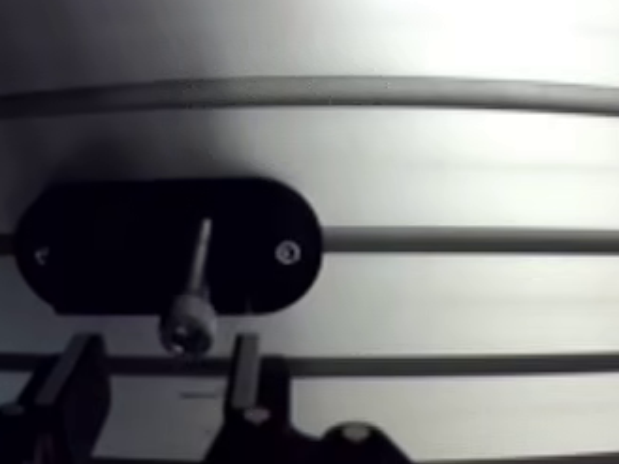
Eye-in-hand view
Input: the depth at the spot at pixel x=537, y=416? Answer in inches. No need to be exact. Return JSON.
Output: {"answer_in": 10}
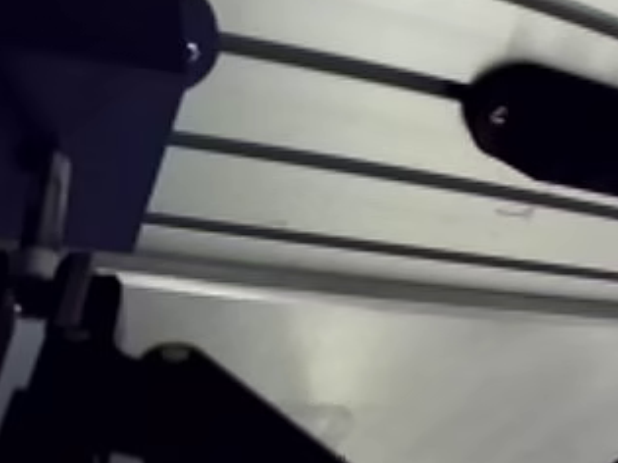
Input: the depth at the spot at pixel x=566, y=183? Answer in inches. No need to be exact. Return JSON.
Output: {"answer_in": 12}
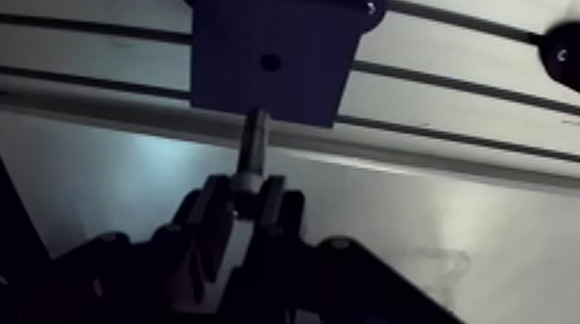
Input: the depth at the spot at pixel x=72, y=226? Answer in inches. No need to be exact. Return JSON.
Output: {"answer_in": 19}
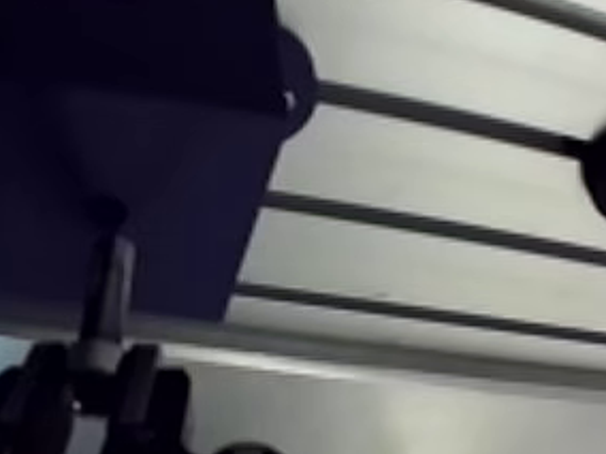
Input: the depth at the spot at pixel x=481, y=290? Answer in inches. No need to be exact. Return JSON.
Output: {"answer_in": 13}
